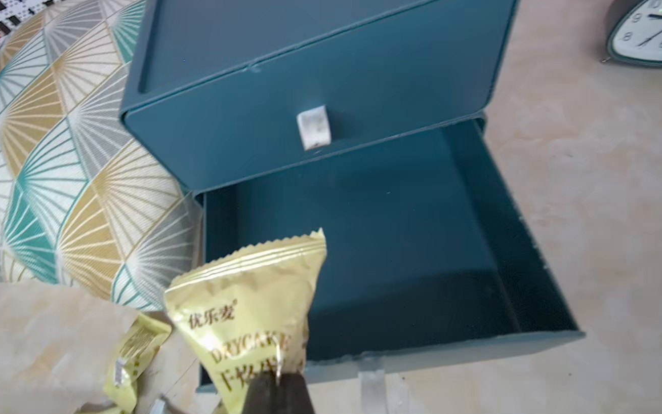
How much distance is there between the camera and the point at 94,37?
1.097 ft

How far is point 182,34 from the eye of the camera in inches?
7.27

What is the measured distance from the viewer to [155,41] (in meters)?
0.188

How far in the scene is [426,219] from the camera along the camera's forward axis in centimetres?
26.5

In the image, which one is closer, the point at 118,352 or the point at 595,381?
the point at 595,381

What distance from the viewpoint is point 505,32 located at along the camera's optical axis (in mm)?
173

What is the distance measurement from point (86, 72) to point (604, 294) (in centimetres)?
49.8

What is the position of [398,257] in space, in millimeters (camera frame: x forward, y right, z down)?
(257, 46, 34)

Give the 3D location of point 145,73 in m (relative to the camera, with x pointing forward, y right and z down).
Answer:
(0.173, -0.103, -0.069)

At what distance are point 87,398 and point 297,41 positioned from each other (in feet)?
1.280

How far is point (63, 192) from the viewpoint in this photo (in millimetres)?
269

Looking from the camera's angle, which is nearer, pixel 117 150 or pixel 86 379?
pixel 117 150

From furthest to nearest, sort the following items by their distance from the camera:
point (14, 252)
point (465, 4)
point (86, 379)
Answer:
1. point (86, 379)
2. point (14, 252)
3. point (465, 4)

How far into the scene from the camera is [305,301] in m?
0.100

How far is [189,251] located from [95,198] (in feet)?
0.309

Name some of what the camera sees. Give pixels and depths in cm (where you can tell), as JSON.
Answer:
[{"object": "open drawer", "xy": [443, 350]}, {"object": "yellow cookie", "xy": [248, 301], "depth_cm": 9.9}]

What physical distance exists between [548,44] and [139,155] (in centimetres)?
45.5

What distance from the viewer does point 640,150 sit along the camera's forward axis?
0.353 metres
